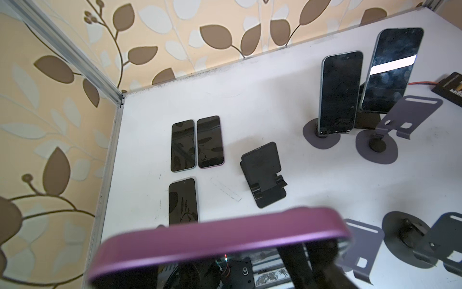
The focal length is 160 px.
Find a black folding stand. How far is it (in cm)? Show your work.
Pixel: (265, 173)
Endpoints: (247, 183), (281, 168)
Size in the image = sqrt((281 - 247)^2 + (183 - 168)^2) = 37 px
Physical size ≈ 7.1 cm
Depth = focal length * physical size / size in the image = 160 * 7.1 / 37 = 30.7 cm
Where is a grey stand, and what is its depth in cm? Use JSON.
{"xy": [404, 120], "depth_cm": 31.2}
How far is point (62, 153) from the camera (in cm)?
38.4
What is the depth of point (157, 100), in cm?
56.6
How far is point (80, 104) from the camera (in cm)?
46.5
